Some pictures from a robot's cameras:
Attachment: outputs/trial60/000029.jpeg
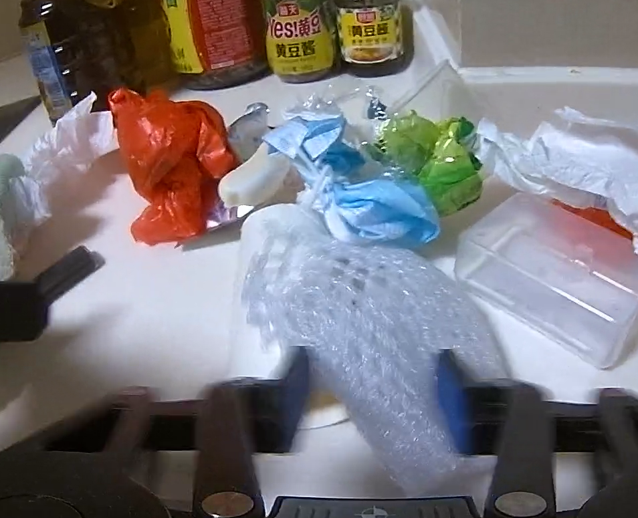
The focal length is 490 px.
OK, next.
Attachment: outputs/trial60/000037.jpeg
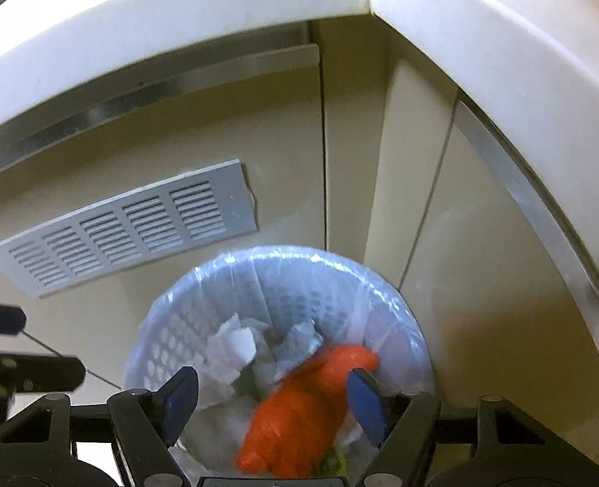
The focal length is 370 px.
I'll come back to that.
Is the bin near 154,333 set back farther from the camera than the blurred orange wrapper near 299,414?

yep

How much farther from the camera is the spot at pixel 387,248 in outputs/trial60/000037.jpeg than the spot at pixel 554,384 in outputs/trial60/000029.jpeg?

13.3 centimeters

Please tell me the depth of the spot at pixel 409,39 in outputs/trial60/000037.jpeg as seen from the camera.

13.5 centimeters

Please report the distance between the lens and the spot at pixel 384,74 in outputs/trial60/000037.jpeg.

22.0 centimeters

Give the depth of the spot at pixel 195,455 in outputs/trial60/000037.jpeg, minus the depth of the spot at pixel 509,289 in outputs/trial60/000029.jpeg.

4.6 centimeters

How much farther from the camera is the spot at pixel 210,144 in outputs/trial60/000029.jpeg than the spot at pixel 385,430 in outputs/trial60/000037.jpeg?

19.1 centimeters

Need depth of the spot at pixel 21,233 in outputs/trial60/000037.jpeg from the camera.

23.0 centimeters

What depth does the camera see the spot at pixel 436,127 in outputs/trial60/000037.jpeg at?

18.5 centimeters

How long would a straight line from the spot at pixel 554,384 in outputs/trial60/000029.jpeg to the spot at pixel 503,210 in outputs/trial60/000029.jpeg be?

11.9 centimeters

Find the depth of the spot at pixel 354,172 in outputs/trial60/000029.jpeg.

23.1 centimeters

